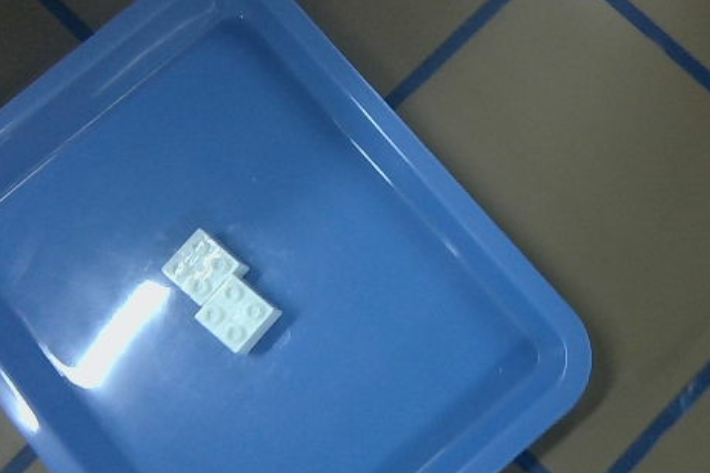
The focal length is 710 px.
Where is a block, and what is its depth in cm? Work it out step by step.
Pixel: (237, 317)
Edge pixels: (213, 295), (261, 336)
Size in the image = √((261 - 213)² + (336 - 295)²) = 63 px
Actual size ≈ 3.5 cm
Depth = focal length · actual size / size in the image = 710 · 3.5 / 63 = 39.4 cm
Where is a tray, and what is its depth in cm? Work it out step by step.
Pixel: (421, 352)
Edge pixels: (49, 466), (418, 141)
Size in the image = √((418 - 49)² + (466 - 141)²) = 492 px
Actual size ≈ 26.2 cm
Depth = focal length · actual size / size in the image = 710 · 26.2 / 492 = 37.8 cm
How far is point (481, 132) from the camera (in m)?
0.423
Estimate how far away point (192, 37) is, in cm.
43.3
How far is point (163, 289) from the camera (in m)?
0.418
